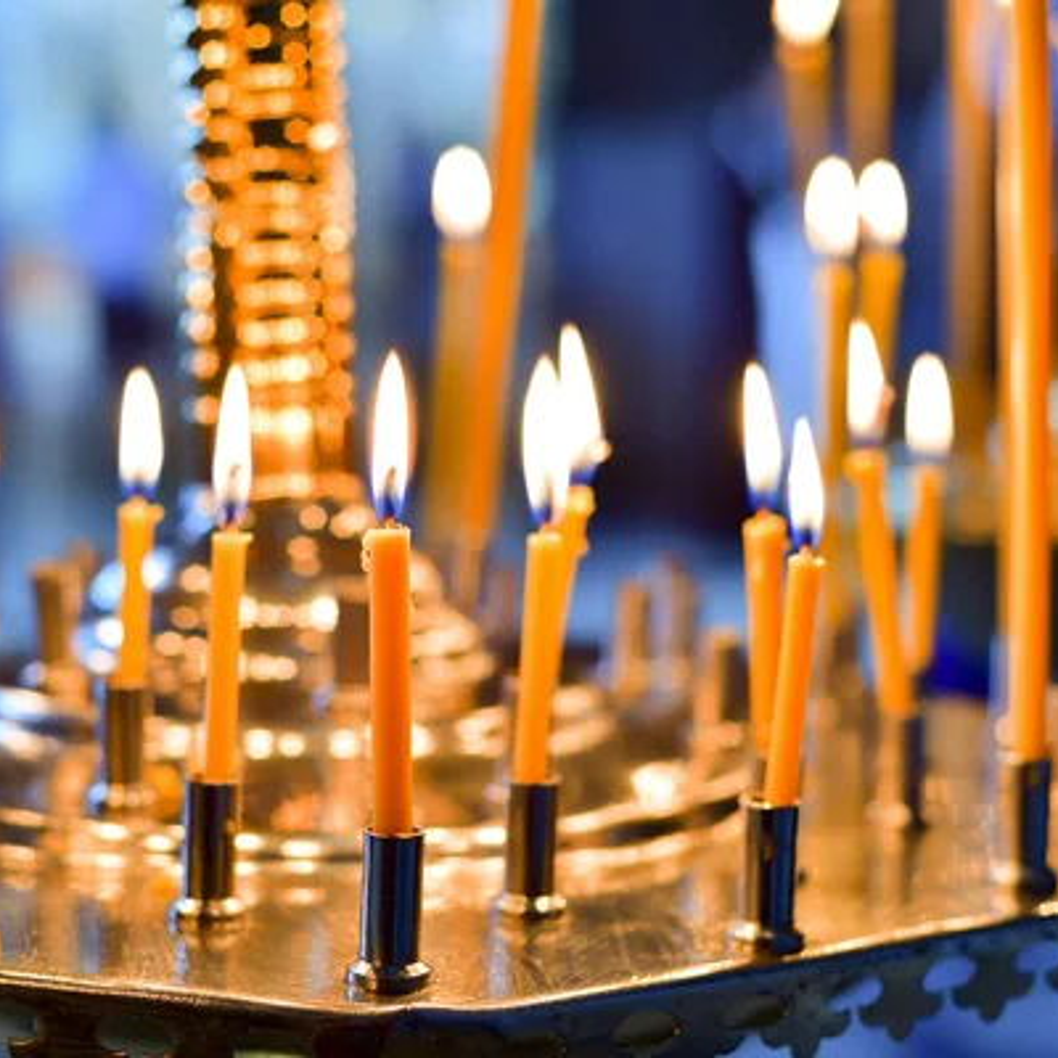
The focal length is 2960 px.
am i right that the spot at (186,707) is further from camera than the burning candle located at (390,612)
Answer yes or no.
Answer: yes
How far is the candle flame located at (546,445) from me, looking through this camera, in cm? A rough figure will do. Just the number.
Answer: 49
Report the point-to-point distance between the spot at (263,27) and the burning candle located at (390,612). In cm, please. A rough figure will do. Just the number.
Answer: 17
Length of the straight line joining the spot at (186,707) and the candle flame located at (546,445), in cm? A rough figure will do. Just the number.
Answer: 13
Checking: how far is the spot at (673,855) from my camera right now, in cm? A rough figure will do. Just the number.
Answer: 54
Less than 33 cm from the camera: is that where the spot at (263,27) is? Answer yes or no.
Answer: no
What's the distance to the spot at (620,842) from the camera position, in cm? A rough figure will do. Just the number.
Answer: 55
